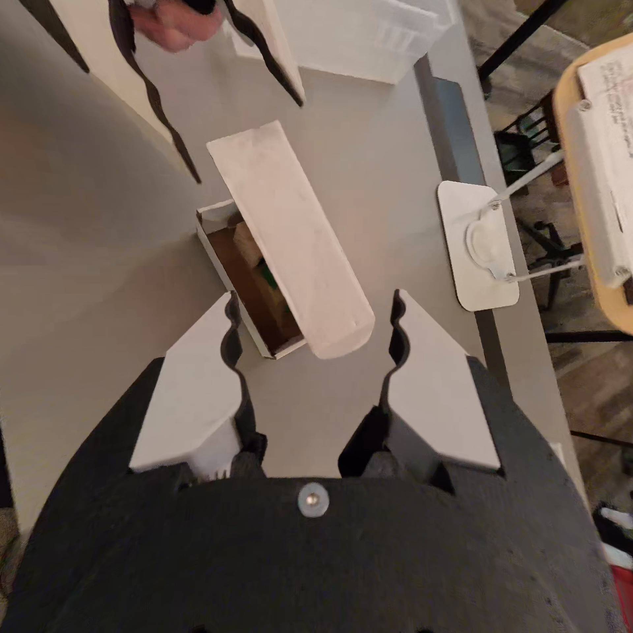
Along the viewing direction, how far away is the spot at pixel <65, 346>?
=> around 9.0 inches
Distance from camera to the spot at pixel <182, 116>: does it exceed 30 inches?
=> nope
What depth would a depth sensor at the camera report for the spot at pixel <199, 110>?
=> around 12.0 inches
